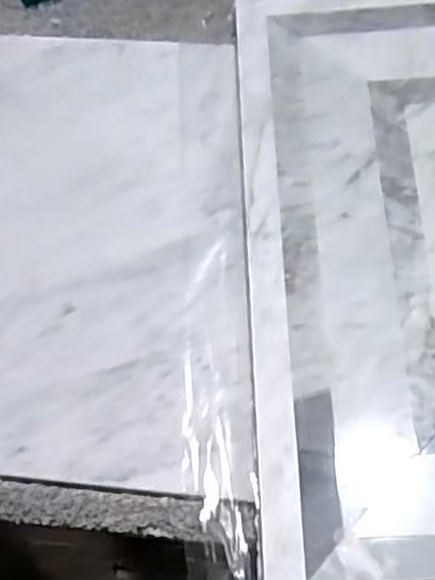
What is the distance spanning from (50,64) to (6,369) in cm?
22.6

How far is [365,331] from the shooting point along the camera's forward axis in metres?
0.383

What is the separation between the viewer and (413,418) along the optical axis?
35.6cm

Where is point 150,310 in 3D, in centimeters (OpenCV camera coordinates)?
(-3.9, 1.2, 41.3)

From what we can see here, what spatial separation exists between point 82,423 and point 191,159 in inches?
7.11

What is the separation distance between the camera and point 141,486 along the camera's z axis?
366mm

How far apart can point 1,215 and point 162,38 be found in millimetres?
173

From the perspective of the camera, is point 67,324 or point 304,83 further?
point 304,83

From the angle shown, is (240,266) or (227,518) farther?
(240,266)

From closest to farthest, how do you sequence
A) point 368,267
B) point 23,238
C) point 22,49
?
point 368,267
point 23,238
point 22,49

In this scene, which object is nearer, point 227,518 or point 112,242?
point 227,518

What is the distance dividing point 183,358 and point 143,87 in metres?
0.200

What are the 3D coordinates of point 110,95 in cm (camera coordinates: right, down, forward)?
(-7.0, -12.7, 49.2)

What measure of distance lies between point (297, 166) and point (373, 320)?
4.30 inches

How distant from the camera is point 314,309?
39.2 centimetres

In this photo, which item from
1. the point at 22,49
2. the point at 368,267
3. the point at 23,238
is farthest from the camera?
the point at 22,49

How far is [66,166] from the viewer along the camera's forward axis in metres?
0.467

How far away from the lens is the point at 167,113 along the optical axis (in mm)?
480

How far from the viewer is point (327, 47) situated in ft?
1.572

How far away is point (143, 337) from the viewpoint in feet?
1.330

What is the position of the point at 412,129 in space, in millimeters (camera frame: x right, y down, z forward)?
(118, -96, 441)

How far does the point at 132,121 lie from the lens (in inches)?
18.88

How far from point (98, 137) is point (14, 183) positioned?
61 mm
